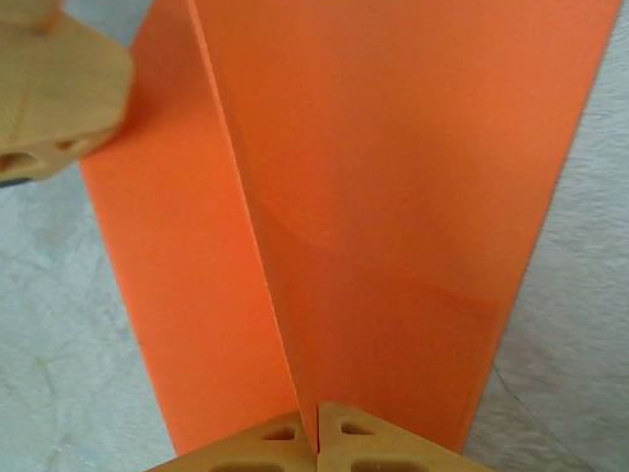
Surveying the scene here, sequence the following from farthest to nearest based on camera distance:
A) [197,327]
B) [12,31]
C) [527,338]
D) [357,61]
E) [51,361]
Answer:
[51,361] → [197,327] → [357,61] → [527,338] → [12,31]

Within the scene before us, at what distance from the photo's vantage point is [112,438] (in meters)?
0.15

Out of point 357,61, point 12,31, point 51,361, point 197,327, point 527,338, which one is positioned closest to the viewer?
point 12,31

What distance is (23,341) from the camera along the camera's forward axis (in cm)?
18.4

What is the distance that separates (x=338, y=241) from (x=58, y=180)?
0.425 feet

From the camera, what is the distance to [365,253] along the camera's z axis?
10.6cm

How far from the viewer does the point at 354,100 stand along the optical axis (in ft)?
0.36

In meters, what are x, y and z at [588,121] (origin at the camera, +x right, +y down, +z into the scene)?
(0.049, -0.020, 0.089)

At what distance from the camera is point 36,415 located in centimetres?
17.2

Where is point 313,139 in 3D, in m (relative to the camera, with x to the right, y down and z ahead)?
(0.000, -0.022, 0.114)

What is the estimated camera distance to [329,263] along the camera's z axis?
109 mm

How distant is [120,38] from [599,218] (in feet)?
0.54

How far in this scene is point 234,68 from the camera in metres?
0.12

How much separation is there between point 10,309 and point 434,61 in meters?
0.18

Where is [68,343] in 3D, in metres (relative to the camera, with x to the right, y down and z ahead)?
(-0.083, 0.036, 0.168)

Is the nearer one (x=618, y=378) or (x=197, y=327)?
(x=618, y=378)

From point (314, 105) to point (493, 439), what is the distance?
0.08m

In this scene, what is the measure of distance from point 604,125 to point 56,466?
0.18 m

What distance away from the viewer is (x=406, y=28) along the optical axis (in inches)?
4.27

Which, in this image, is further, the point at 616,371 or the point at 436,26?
the point at 436,26

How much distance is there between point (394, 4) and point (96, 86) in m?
0.07

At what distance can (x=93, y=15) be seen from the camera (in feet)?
0.63
